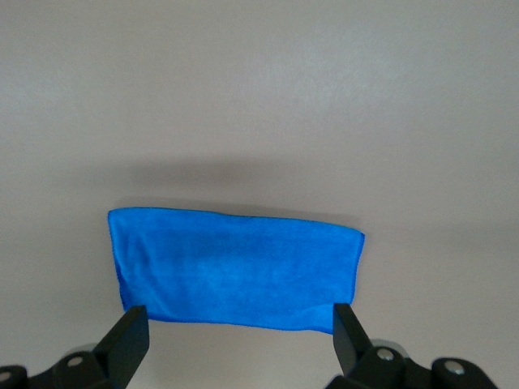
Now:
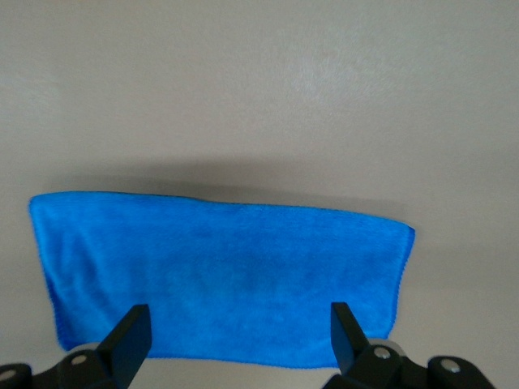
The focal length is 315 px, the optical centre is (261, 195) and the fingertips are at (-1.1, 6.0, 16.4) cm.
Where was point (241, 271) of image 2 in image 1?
[248, 262]
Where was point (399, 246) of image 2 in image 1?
[354, 246]
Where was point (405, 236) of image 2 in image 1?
[358, 239]
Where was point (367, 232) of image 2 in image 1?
[333, 236]
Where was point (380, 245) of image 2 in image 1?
[342, 245]
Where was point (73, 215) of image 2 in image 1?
[136, 223]
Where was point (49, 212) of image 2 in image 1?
[120, 221]
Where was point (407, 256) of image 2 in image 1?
[360, 252]
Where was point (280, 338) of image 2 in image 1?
[275, 308]
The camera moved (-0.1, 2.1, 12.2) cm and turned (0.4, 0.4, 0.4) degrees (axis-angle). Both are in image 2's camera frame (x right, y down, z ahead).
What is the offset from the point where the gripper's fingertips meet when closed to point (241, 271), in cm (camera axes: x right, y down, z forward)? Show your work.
Same point in image 1: (248, 262)
Lens distortion: small
Corrected for the turn = (248, 262) rotated by (-0.4, -0.4, -0.4) degrees = (246, 264)
Shift in y = 264 - 271 = -7 px, too small to triangulate
Depth ≈ 26.0 cm
Right of the camera = (x - centre x) × depth / focal length = (241 - 261) × 26.0 / 315 = -1.7 cm
Down from the camera = (y - centre y) × depth / focal length = (271 - 195) × 26.0 / 315 = 6.3 cm
Offset = (right, down, depth) - fingertips = (-1.7, 6.3, 26.0) - (-1.1, 6.0, 16.4) = (-0.6, 0.3, 9.6) cm
If I closed now, would that point be between the fingertips? no
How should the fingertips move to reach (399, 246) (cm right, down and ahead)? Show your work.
Same point in image 1: (354, 246)
Lens distortion: small
Corrected for the turn = (354, 246) rotated by (-0.4, -0.4, -0.4) degrees = (352, 248)
Shift in x = 352 - 399 = -47 px
Pixels from centre = 352 - 261 = 91 px
Depth = (focal length × move right - pixels from centre × move ahead) / shift = (315 × (-0.1) - 91 × 12.2) / (-47) = (-31.5 - 1110.2) / (-47) = -1141.7 / (-47) = 24.3 cm
Right of the camera = (x - centre x) × depth / focal length = (399 - 261) × 24.3 / 315 = 10.6 cm
Down from the camera = (y - centre y) × depth / focal length = (246 - 195) × 24.3 / 315 = 3.9 cm
Offset = (right, down, depth) - fingertips = (10.6, 3.9, 24.3) - (-1.1, 6.0, 16.4) = (11.7, -2.1, 7.9) cm
If I closed now, would that point be between the fingertips? no
